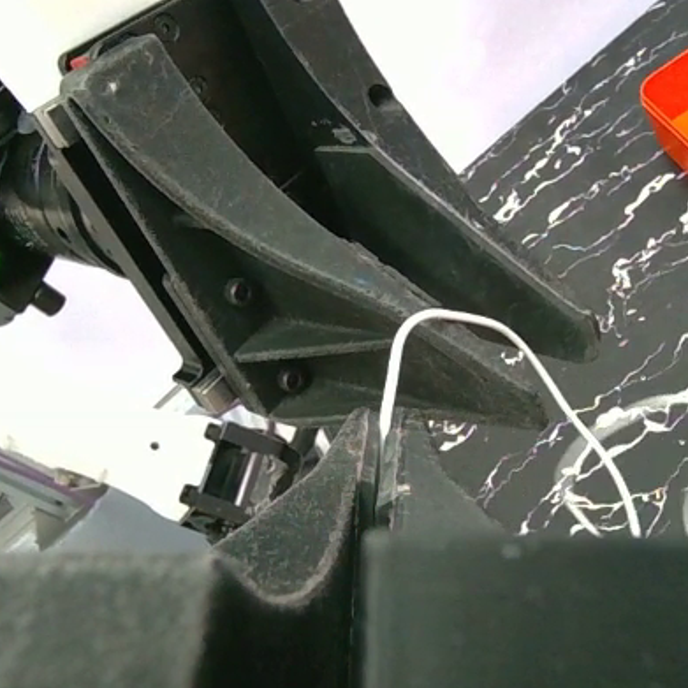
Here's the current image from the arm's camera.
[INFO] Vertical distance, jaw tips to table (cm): 36
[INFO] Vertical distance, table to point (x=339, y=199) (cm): 37
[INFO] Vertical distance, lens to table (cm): 47
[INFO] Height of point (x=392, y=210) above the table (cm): 36
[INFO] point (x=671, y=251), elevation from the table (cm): 0
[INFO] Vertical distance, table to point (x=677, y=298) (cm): 0
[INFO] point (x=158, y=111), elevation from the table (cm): 42
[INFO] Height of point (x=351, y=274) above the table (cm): 37
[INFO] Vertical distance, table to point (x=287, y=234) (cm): 38
